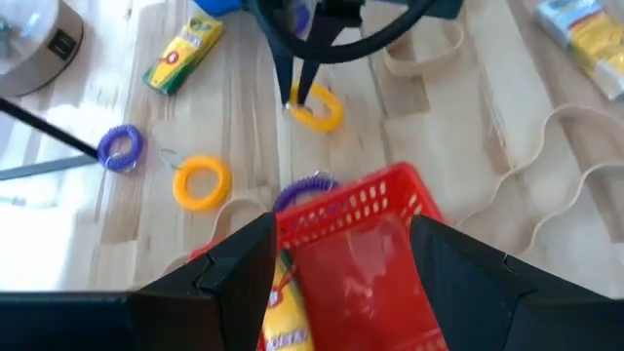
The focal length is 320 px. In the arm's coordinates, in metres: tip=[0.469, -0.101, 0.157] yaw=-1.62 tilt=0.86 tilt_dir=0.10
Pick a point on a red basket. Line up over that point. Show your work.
Red basket: at (380, 245)
Where the gripper would land: (361, 292)
Offset right in the picture ≈ 0.016 m
Offset up in the picture ≈ 0.032 m
Picture right, in the arm's axes = (cos(yaw), sin(yaw)) = (cos(-1.62), sin(-1.62)) = (-0.049, -0.999)
Picture up, in the arm's axes = (-sin(yaw), cos(yaw)) = (0.999, -0.049)
Move = offset right × picture right + offset up × picture up = 0.016 × (-0.049, -0.999) + 0.032 × (0.999, -0.049) = (0.031, -0.018) m
Target = tip + move = (0.469, -0.101) + (0.031, -0.018) = (0.500, -0.119) m
Distance to move = √(0.031² + (-0.018)²) = 0.036 m
Lined up to begin with (within 0.02 m)? 0.036 ≥ 0.02, so no
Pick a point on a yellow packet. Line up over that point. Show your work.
Yellow packet: at (284, 317)
Where the gripper would land: (361, 292)
Offset right in the picture ≈ -0.047 m
Offset up in the picture ≈ -0.017 m
Picture right, in the arm's axes = (cos(yaw), sin(yaw)) = (cos(-1.62), sin(-1.62)) = (-0.049, -0.999)
Picture up, in the arm's axes = (-sin(yaw), cos(yaw)) = (0.999, -0.049)
Move = offset right × picture right + offset up × picture up = -0.047 × (-0.049, -0.999) + (-0.017) × (0.999, -0.049) = (-0.015, 0.048) m
Target = tip + move = (0.469, -0.101) + (-0.015, 0.048) = (0.454, -0.053) m
Distance to move = √((-0.015)² + 0.048²) = 0.050 m
Lined up to begin with (within 0.02 m)? 0.050 ≥ 0.02, so no
